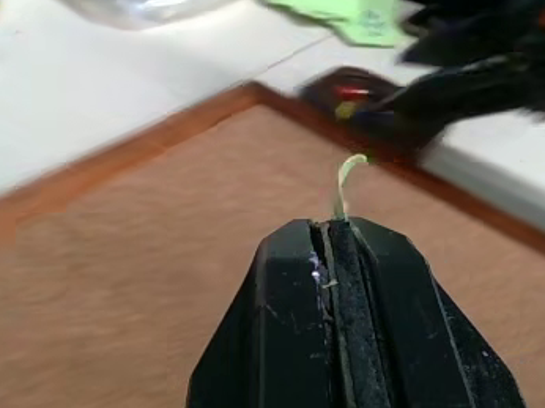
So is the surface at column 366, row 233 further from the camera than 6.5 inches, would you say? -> Nope.
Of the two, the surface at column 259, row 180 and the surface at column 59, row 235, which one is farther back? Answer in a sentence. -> I'd go with the surface at column 259, row 180.
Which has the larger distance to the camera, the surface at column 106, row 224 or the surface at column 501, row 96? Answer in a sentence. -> My answer is the surface at column 501, row 96.
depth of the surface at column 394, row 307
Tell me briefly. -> Somewhere near 2.7 inches.
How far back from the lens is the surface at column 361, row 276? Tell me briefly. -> Close to 3.0 inches.
